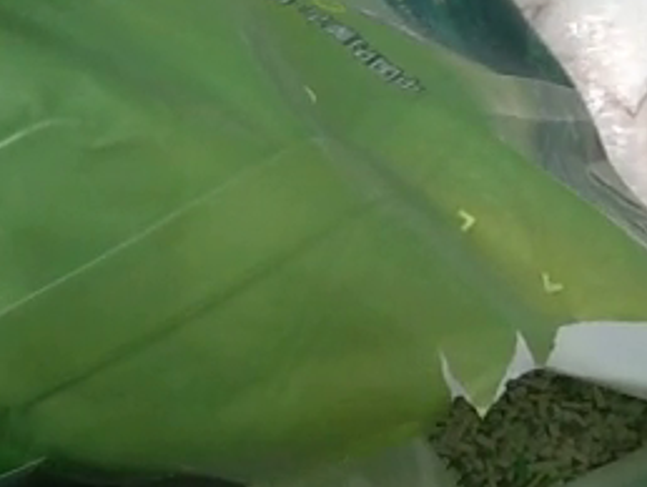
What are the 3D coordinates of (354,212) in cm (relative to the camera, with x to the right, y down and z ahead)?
(0.3, -0.3, 9.4)

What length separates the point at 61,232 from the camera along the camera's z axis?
88 mm

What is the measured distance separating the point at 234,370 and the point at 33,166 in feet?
0.079

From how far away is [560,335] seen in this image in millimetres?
102

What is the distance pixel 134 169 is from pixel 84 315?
0.013m

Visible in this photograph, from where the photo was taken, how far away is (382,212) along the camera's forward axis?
9.5 centimetres

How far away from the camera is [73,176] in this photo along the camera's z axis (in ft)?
0.290

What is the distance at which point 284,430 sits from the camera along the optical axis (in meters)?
0.094

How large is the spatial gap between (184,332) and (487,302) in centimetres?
2.9

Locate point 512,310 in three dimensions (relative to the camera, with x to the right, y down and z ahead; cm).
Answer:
(1.9, 0.7, 9.9)

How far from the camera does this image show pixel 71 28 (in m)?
0.096

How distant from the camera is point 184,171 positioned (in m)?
0.090

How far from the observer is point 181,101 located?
94 millimetres

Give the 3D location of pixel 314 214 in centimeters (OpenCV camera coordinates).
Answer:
(-0.1, -0.3, 9.3)

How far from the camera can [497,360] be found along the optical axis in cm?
9.5

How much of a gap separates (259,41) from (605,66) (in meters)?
0.235
